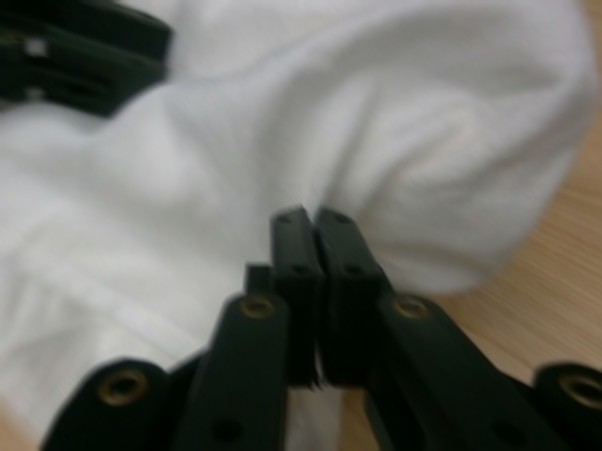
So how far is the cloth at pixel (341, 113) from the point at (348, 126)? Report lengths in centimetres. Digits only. 0.6
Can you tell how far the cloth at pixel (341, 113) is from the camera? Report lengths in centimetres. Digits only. 12.7
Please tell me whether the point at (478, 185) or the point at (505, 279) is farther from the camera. point at (505, 279)
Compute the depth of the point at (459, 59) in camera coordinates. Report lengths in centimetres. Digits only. 12.1
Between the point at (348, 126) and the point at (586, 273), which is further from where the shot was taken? point at (586, 273)
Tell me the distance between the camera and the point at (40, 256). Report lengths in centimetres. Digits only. 14.2
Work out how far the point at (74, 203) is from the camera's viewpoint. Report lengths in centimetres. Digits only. 14.9
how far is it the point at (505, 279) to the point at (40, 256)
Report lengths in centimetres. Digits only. 17.5
